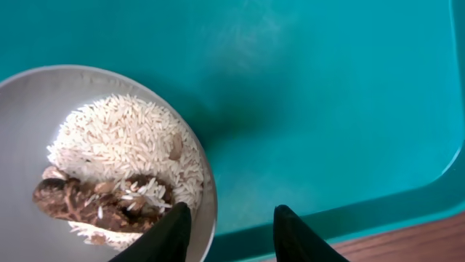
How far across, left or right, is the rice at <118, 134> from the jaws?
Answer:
2.5 inches to the left
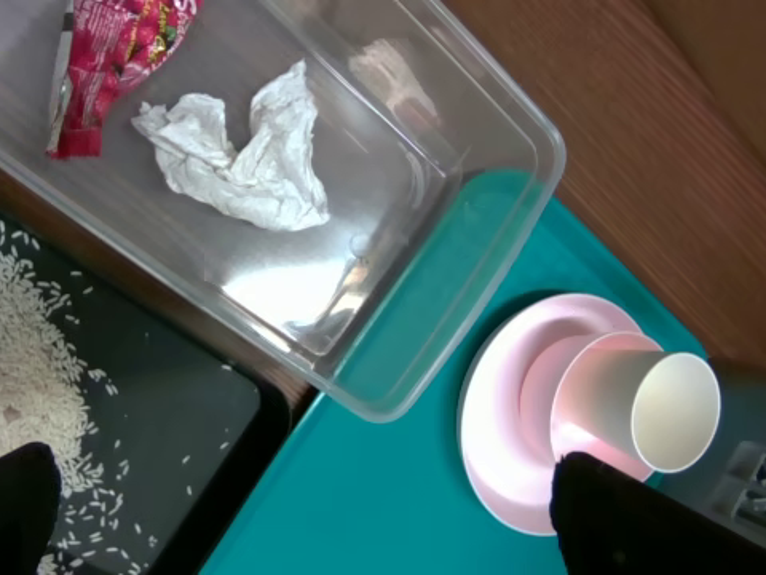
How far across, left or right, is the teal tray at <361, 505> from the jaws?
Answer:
1.5 inches to the right
